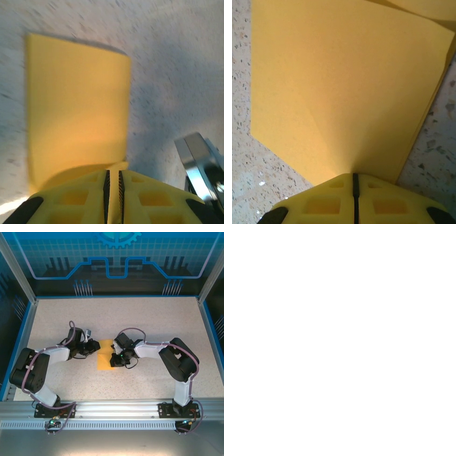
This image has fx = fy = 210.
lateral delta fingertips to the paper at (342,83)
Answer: 0.2 in to the left
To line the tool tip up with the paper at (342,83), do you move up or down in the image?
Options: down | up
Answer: up
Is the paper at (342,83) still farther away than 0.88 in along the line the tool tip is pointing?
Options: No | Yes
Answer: No
